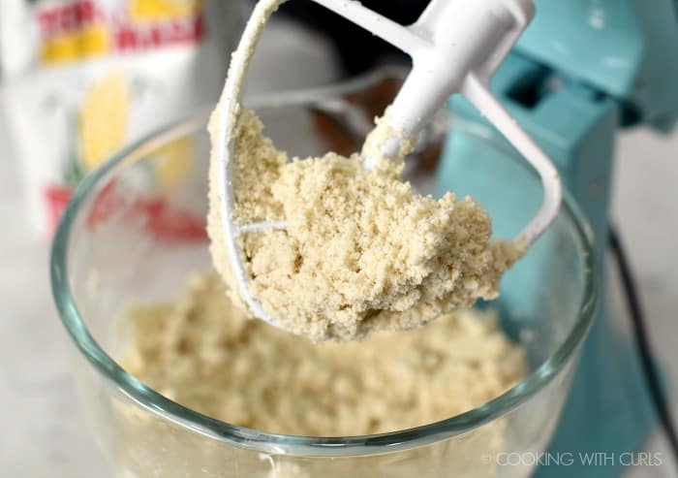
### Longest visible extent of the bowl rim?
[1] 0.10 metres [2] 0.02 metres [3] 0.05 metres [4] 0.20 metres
4

